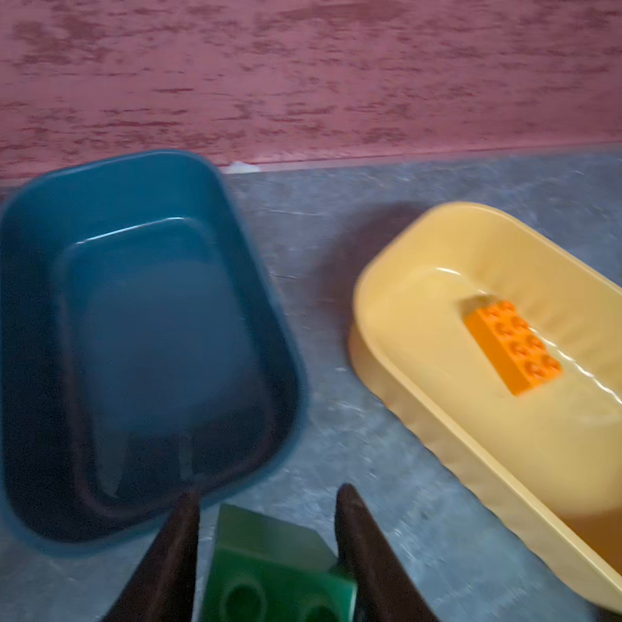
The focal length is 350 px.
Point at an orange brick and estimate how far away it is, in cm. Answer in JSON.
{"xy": [516, 351], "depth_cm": 25.5}
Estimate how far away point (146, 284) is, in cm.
29.2
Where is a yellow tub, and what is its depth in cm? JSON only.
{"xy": [616, 465], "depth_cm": 24.3}
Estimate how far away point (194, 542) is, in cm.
7.5
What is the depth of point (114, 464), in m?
0.23
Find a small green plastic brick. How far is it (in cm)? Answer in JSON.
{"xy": [277, 579], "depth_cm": 6.6}
